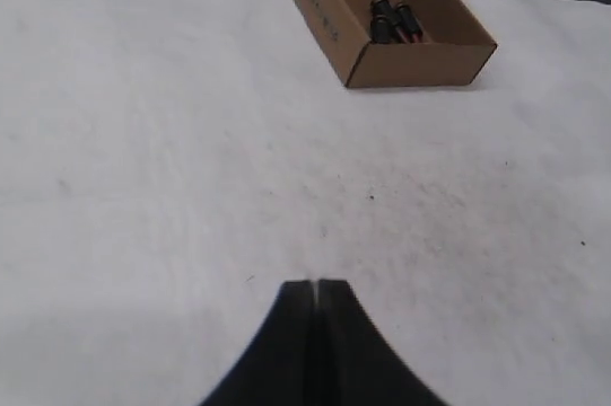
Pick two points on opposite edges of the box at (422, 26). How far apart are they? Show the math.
Real size ≈ 18.2 cm
Opposite edges: (298, 8), (491, 37)
Size in the image = √((491 − 298)² + (37 − 8)²) = 195 px
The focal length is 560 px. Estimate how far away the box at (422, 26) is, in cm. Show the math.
Distance = focal length × real size / size in the image = 560 × 18.2 / 195 = 52.3 cm
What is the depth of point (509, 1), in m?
0.701
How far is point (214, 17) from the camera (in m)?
0.477
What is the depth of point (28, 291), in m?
0.278
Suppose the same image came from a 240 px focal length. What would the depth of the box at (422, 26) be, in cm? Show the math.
Distance = focal length × real size / size in the image = 240 × 18.2 / 195 = 22.4 cm
